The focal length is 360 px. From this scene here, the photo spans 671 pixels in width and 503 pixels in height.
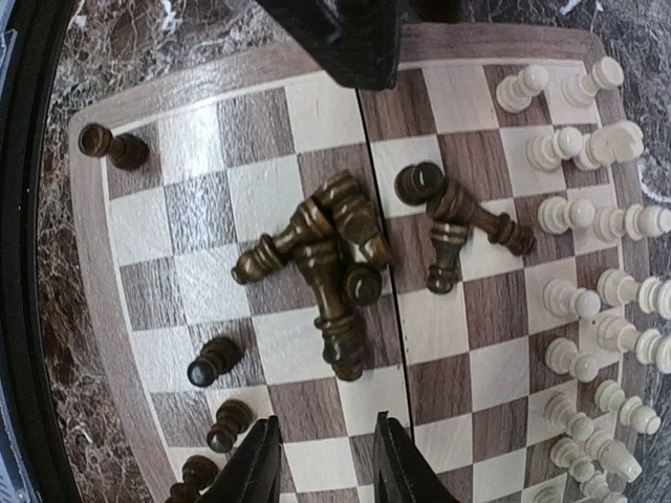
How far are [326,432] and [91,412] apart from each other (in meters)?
0.151

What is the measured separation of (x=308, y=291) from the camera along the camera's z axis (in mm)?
142

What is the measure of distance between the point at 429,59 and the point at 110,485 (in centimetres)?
31.3

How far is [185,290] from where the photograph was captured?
5.69 inches

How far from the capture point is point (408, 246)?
140 mm

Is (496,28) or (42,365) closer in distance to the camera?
(496,28)

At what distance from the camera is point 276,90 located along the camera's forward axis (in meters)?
0.139

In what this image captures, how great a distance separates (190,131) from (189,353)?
9.6cm

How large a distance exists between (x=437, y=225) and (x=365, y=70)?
0.225ft

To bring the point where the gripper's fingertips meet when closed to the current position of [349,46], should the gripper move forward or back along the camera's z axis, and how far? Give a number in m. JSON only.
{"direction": "back", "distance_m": 0.024}

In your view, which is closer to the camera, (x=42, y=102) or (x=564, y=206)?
(x=564, y=206)

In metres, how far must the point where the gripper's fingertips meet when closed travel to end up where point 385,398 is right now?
0.057

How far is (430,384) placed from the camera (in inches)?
5.60

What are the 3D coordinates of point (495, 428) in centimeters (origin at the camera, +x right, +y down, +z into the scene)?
(8.0, 8.3, 14.3)

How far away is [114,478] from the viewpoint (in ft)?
0.587

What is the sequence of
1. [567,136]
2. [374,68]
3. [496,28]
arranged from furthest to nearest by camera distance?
[496,28]
[567,136]
[374,68]

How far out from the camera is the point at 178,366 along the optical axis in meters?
0.147

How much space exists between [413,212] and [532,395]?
0.104 meters

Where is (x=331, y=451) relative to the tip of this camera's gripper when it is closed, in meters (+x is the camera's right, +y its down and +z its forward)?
(0.002, 0.038, 0.052)

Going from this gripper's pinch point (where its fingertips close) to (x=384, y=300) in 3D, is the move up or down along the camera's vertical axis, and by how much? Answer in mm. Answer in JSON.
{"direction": "up", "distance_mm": 33}

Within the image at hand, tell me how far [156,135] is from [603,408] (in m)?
0.253

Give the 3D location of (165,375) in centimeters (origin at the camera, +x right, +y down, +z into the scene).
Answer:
(-7.4, 5.6, 14.7)

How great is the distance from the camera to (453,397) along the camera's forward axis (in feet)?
0.467

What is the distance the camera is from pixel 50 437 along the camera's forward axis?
0.590 ft

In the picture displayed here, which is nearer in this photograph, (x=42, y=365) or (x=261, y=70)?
(x=261, y=70)

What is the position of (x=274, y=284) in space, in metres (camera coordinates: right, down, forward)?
(-0.021, 0.013, 0.142)

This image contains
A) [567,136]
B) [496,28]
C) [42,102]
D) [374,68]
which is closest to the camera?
[374,68]
